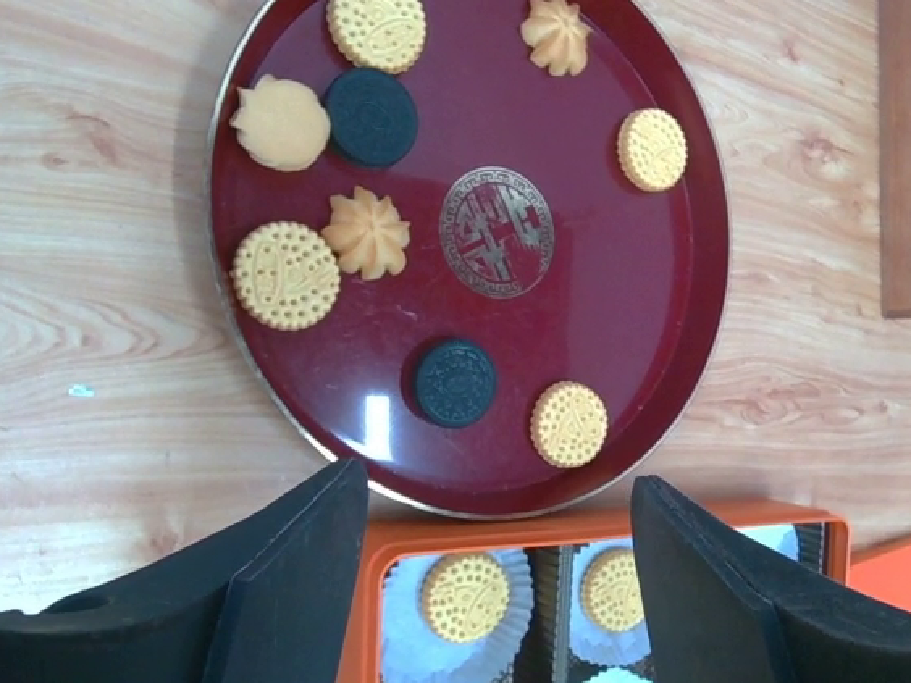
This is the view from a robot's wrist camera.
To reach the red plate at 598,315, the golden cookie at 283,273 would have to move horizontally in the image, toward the right.
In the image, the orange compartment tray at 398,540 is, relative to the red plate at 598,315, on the left.
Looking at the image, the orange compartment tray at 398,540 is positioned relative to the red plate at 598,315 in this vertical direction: down.
